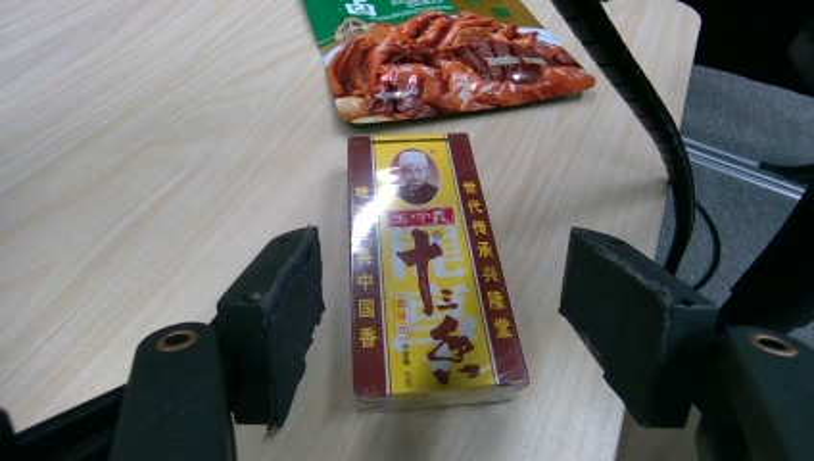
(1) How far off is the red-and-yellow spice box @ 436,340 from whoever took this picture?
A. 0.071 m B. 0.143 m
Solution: B.
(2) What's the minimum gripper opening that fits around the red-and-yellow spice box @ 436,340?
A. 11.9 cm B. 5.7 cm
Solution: B.
